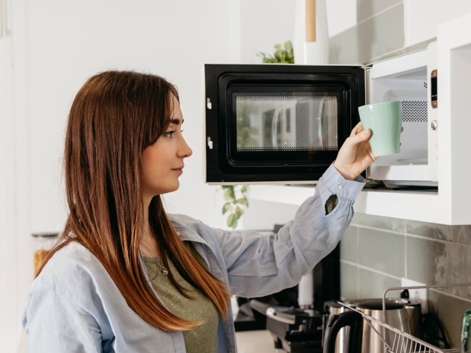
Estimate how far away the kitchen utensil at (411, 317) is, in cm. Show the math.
Endpoints: (402, 298), (421, 338)
Physical span ≈ 10.7 cm
Apparent span = √((421 - 402)² + (338 - 298)²) = 44 px
Focal length ≈ 540 px
Depth = focal length · physical span / apparent span = 540 · 10.7 / 44 = 131.3 cm
